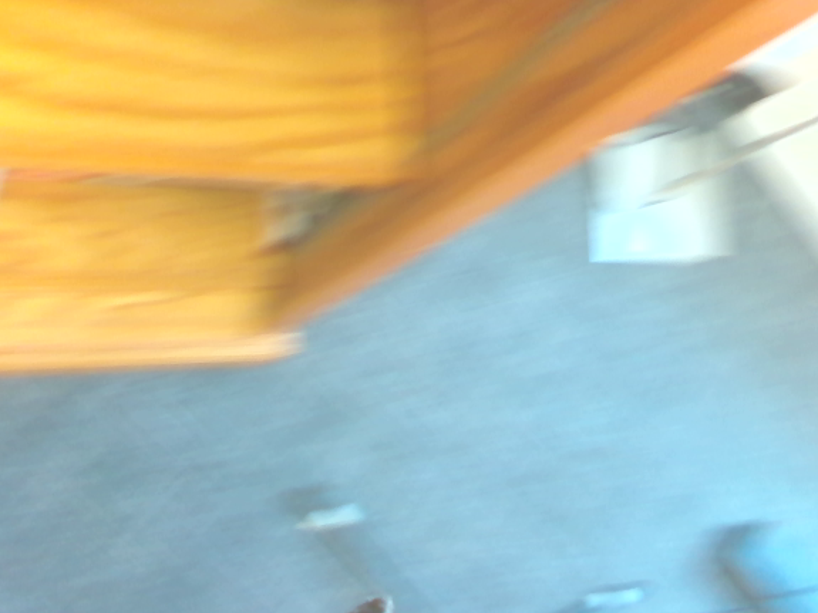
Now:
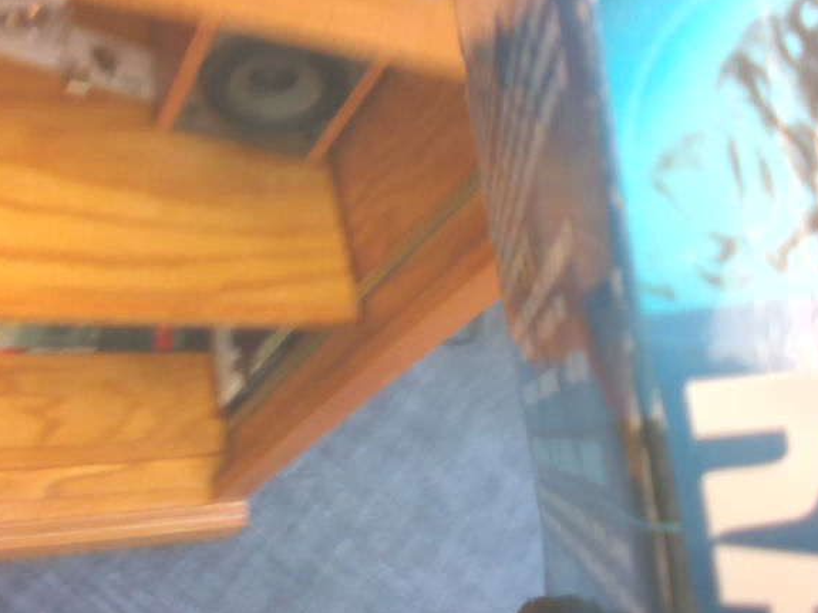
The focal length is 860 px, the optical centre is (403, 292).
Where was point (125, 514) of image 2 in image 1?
[184, 338]
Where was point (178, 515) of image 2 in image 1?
[233, 342]
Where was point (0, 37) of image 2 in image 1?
out of view
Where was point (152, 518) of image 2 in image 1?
[209, 343]
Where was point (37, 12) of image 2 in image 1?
out of view
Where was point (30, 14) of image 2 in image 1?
out of view
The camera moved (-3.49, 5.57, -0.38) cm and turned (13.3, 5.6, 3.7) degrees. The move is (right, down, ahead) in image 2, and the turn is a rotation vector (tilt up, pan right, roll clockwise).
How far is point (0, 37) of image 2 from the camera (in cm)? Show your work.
Same point in image 1: out of view, so can't triangulate
Depth ≈ 62.7 cm
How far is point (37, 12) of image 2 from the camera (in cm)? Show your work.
Same point in image 1: out of view, so can't triangulate
Depth ≈ 65.0 cm
